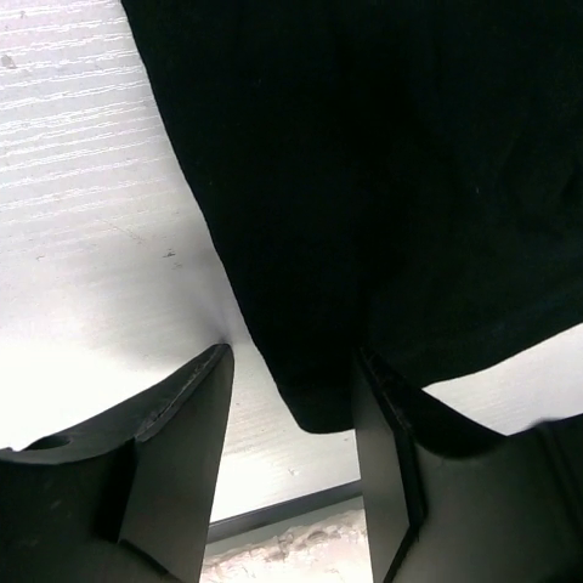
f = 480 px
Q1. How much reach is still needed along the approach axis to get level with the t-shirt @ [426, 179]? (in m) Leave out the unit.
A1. 0.029

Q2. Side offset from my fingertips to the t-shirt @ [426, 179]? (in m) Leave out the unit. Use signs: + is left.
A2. -0.039

